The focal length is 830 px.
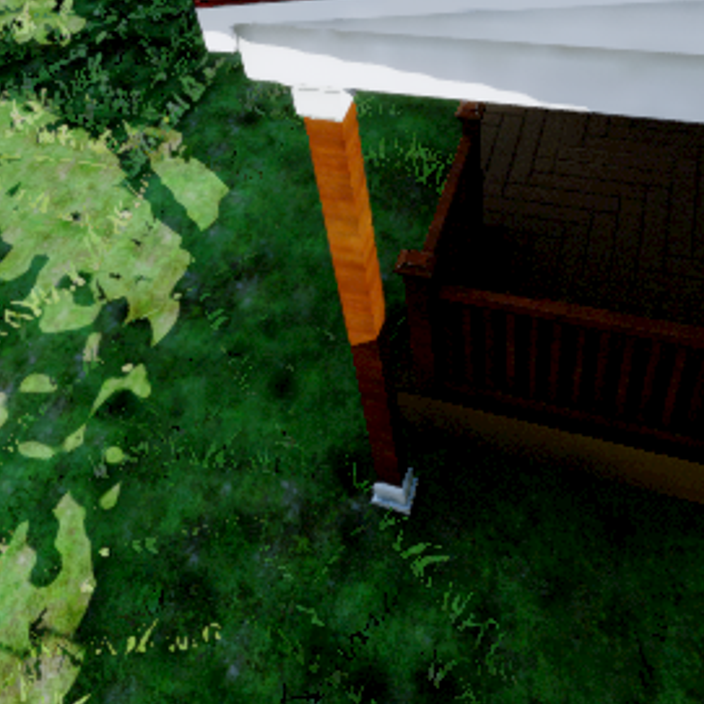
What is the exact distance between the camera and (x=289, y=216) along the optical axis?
6165 mm

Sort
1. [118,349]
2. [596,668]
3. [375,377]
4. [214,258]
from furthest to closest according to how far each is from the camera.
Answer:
[214,258] → [118,349] → [596,668] → [375,377]

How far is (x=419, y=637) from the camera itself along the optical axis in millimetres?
4446

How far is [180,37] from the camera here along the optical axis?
25.5ft

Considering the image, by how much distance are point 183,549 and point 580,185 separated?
3.30m

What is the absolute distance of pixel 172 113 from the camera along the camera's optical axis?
22.8 ft

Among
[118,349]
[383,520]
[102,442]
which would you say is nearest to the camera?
[383,520]

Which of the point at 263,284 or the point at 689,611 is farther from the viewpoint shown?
the point at 263,284

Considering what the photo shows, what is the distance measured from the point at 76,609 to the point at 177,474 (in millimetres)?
864

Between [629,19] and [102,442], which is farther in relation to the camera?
[102,442]

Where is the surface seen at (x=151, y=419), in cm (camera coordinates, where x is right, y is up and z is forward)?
(-126, -38, 529)

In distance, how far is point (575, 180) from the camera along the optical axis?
551cm

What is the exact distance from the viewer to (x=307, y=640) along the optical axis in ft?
14.7

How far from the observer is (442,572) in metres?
4.60

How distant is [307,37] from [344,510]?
3069 millimetres

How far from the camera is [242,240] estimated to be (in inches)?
239

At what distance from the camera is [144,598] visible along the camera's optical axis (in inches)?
184

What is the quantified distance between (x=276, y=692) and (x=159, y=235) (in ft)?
10.7

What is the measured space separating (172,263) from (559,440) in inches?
116

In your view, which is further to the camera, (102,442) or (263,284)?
(263,284)

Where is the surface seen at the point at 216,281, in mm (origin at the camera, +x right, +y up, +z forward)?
(-969, 525, 5874)

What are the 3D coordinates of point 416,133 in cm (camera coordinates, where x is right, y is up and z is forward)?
(52, 177, 654)

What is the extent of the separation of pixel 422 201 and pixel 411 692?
10.5 ft
